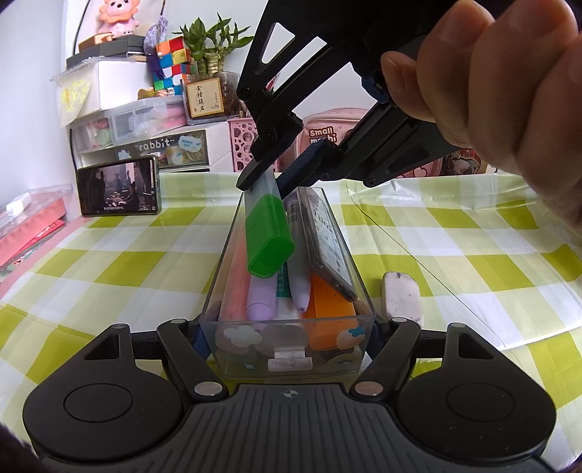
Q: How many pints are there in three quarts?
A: There are six pints in three quarts.
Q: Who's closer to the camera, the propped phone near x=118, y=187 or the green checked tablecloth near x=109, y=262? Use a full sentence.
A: Between the propped phone near x=118, y=187 and the green checked tablecloth near x=109, y=262, the one that comes first in depth is the green checked tablecloth.
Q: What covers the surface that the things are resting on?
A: A green and white checked tablecloth
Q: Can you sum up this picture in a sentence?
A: A black gripper holds a green-ended item over a clear container of pens and stationery, with a hand at the upper right and assorted boxes and a plant in the background.
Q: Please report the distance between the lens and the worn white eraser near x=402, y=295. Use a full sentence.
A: Along the camera's viewing axis, the worn white eraser near x=402, y=295 is 15.7cm out.
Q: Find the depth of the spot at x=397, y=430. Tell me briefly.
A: The spot at x=397, y=430 is at a depth of 4.5cm.
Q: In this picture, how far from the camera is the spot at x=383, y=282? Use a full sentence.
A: The camera sees the spot at x=383, y=282 at a depth of 17.1cm.
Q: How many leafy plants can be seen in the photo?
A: There is one leafy plant.
